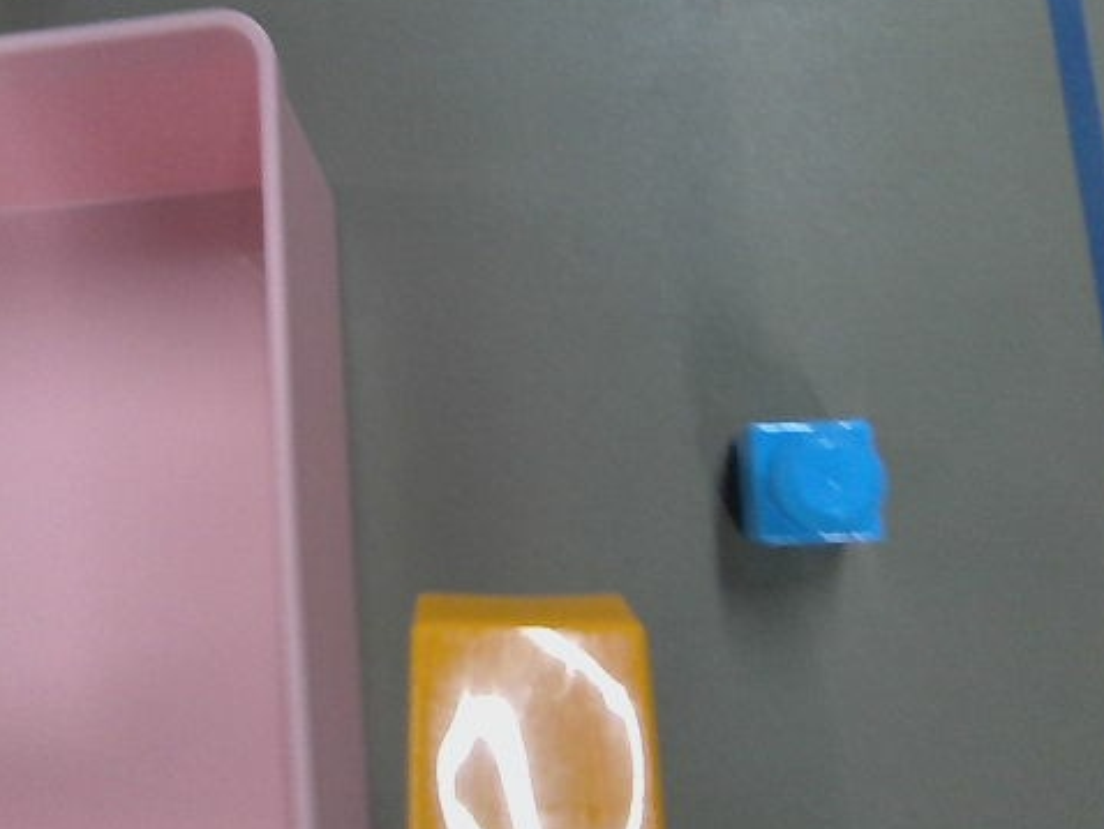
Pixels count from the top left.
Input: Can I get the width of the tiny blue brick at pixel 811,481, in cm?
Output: Probably around 3.7 cm.
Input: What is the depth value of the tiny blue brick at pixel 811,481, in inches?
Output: 10.4 in from the camera.
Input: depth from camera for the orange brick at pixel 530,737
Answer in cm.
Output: Maybe 13.2 cm.
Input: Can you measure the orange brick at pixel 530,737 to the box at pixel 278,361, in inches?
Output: roughly 5.0 in
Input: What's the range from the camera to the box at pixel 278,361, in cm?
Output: It's roughly 24.2 cm from the lens.
